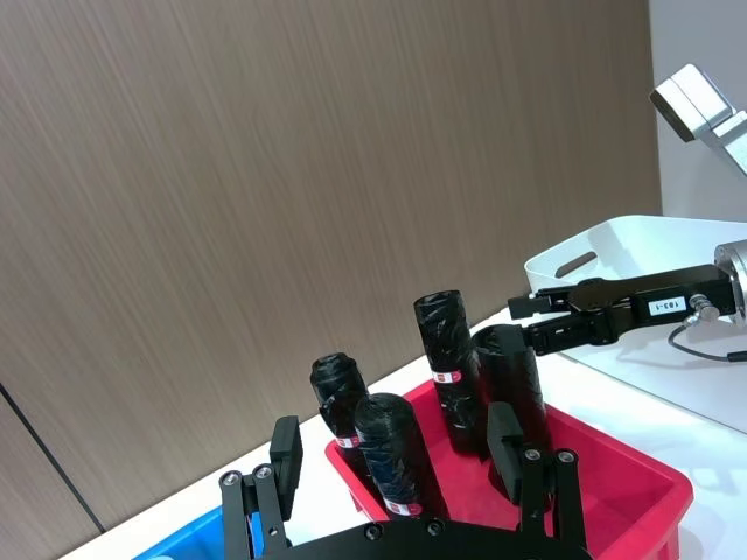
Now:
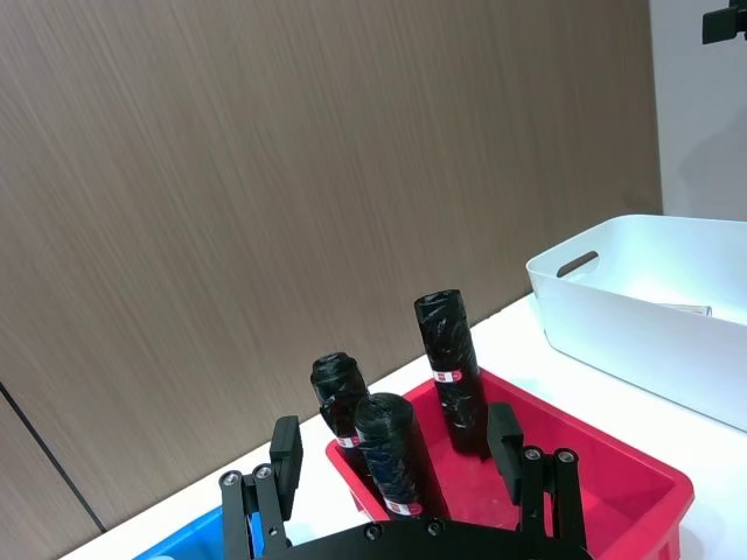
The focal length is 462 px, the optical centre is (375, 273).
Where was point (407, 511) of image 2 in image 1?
[407, 511]
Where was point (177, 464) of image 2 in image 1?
[177, 465]
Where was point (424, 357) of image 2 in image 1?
[424, 358]
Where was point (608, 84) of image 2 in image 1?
[607, 85]
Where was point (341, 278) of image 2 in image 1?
[340, 278]
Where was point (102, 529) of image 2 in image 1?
[101, 529]
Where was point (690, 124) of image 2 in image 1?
hidden
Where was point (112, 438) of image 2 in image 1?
[112, 438]
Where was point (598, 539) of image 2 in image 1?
[597, 539]
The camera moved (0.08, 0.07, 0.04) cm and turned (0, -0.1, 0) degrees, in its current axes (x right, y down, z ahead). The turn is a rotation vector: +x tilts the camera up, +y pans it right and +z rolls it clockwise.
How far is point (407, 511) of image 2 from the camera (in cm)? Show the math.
In image 1: (407, 511)
Lens distortion: small
Without the rotation = (407, 511) rotated by (0, 0.1, 0) degrees = (408, 511)
Parallax in x = 408 - 407 = 1 px, too small to triangulate
Depth by eye ≈ 30.4 cm
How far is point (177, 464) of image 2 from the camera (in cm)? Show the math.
In image 1: (177, 465)
Lens distortion: small
Without the rotation = (177, 465) rotated by (0, 0.1, 0) degrees = (178, 465)
Parallax in x = 178 - 177 = 1 px, too small to triangulate
Depth by eye ≈ 52.4 cm
